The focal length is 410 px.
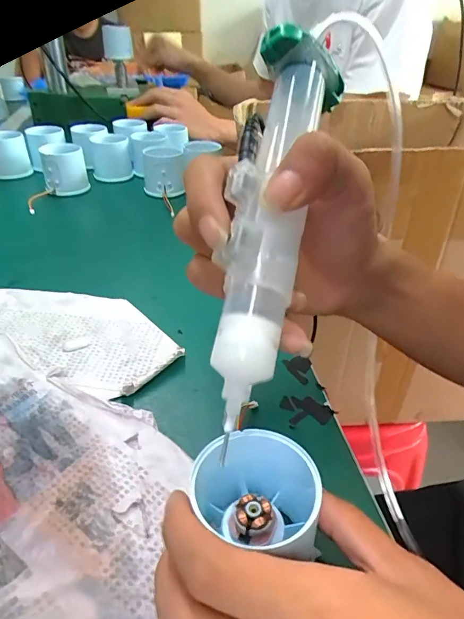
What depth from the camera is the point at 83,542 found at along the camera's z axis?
0.608 ft

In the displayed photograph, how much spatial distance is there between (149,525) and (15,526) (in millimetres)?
61

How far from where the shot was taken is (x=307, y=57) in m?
0.203

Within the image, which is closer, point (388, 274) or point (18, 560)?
point (18, 560)

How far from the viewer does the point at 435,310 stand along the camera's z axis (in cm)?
26.7

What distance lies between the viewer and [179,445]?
0.231 m

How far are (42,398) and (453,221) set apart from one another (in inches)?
15.68

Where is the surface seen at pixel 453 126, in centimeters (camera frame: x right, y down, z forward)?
(31.9, -26.4, 59.7)

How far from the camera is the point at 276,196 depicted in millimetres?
167

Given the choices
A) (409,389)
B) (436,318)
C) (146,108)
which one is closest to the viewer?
(436,318)

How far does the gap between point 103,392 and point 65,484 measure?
0.065m

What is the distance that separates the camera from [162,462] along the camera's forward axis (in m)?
0.221

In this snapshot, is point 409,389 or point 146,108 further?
point 146,108

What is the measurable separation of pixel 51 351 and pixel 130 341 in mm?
56

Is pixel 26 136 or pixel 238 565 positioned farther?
pixel 26 136

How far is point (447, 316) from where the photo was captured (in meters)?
0.273

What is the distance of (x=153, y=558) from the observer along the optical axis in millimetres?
186

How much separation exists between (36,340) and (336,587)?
25.6cm

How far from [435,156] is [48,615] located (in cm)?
42.1

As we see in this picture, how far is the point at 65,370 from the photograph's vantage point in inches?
10.97

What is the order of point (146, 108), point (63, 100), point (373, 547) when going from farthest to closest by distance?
point (63, 100) > point (146, 108) > point (373, 547)

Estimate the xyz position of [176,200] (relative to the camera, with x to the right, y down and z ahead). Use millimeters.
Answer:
(-73, -143, 544)

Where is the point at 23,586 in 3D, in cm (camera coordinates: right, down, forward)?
(-8.4, 11.2, 16.8)
